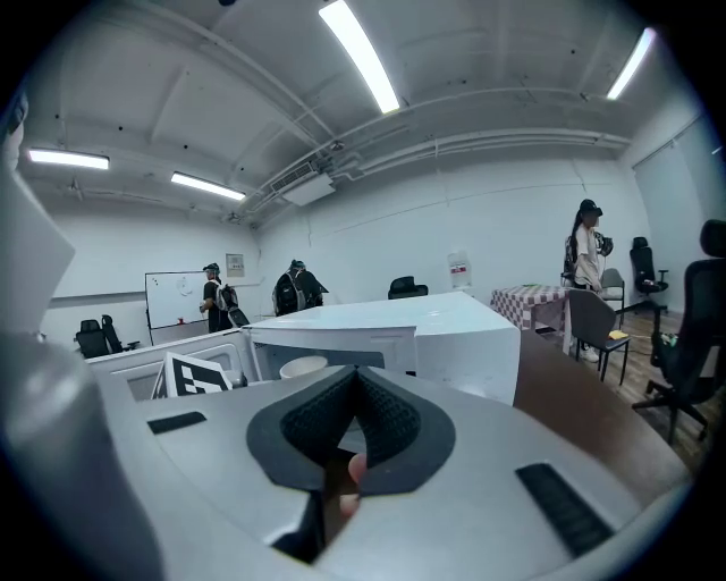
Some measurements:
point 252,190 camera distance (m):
2.79
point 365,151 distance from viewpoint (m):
2.35
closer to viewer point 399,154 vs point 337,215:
point 399,154
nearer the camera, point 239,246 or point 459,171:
point 459,171
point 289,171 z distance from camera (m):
2.29
